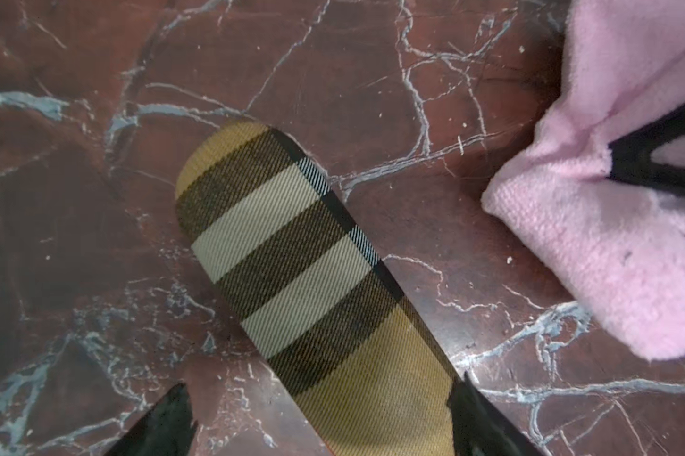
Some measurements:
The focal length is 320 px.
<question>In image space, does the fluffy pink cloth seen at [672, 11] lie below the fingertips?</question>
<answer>no</answer>
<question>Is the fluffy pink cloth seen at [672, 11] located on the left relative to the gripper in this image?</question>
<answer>no</answer>
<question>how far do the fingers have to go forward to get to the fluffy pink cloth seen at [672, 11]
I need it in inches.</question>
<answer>approx. 3.7 inches</answer>
